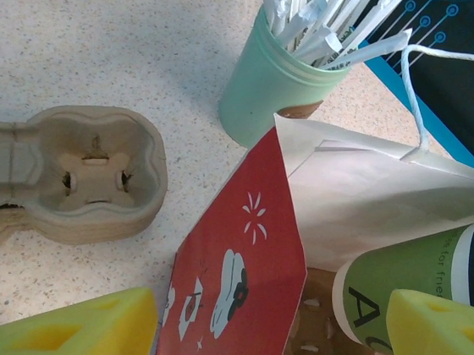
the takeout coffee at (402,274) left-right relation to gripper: Right
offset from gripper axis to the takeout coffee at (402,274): Right 0.068 m / down 0.045 m
